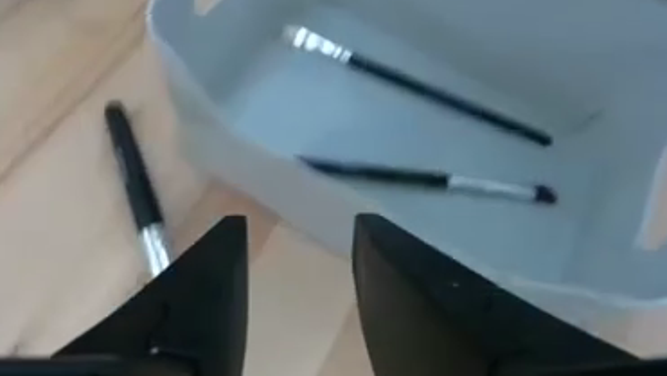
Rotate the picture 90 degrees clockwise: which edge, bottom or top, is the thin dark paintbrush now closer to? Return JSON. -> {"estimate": "top"}
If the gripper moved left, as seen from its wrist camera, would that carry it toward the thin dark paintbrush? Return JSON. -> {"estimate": "yes"}
